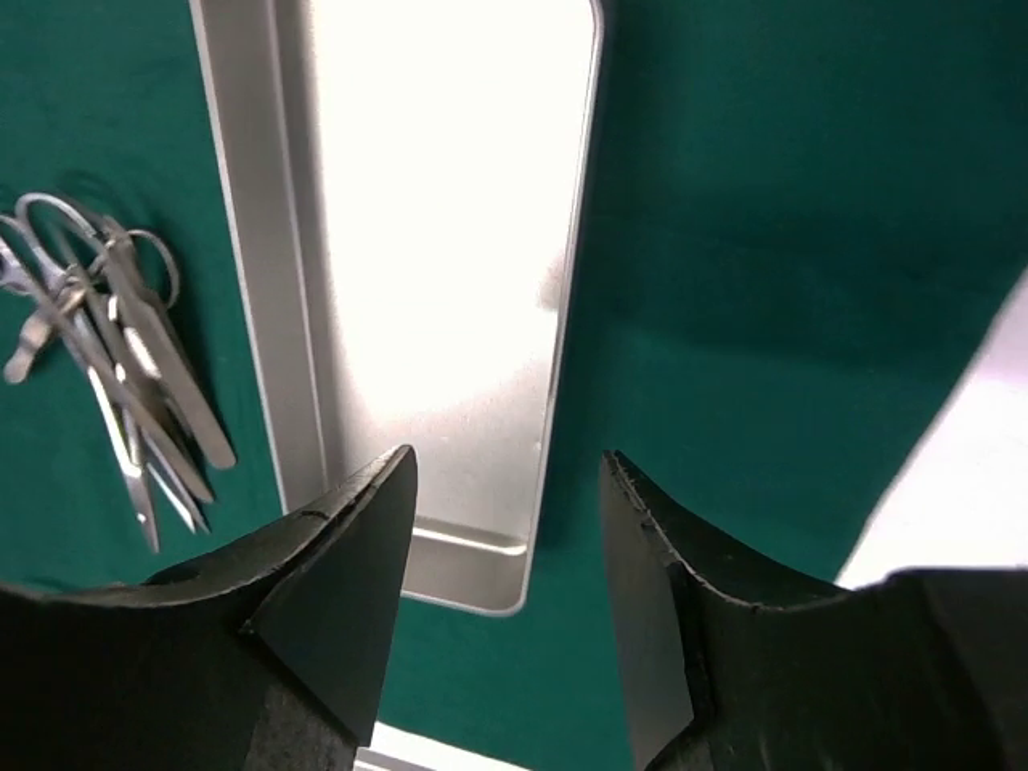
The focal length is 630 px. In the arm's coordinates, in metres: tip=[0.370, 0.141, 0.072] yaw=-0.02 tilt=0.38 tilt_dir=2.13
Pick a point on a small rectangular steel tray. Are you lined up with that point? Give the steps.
Small rectangular steel tray: at (402, 140)
Going straight down, the gripper lands at: (549, 349)
Offset right in the picture ≈ -0.040 m
Offset up in the picture ≈ 0.060 m
Picture right, in the arm's axes = (cos(yaw), sin(yaw)) = (cos(-0.02), sin(-0.02)) = (1.000, -0.020)
Picture up, in the arm's axes = (-sin(yaw), cos(yaw)) = (0.020, 1.000)
Move = offset right × picture right + offset up × picture up = -0.040 × (1.000, -0.020) + 0.060 × (0.020, 1.000) = (-0.039, 0.061) m
Goal = tip + move = (0.370, 0.141) + (-0.039, 0.061) = (0.331, 0.202) m
Distance to move = √((-0.039)² + 0.061²) = 0.072 m
Lined up (within 0.02 m)? 0.072 ≥ 0.02, so no
